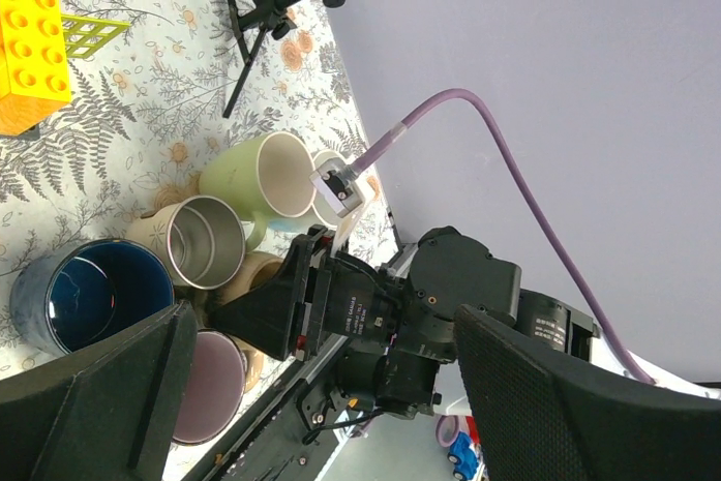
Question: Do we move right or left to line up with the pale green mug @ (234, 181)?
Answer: left

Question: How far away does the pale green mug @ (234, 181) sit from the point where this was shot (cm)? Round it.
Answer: 41

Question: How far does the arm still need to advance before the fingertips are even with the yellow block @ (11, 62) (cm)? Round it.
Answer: 15

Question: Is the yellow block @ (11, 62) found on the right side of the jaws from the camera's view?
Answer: No.

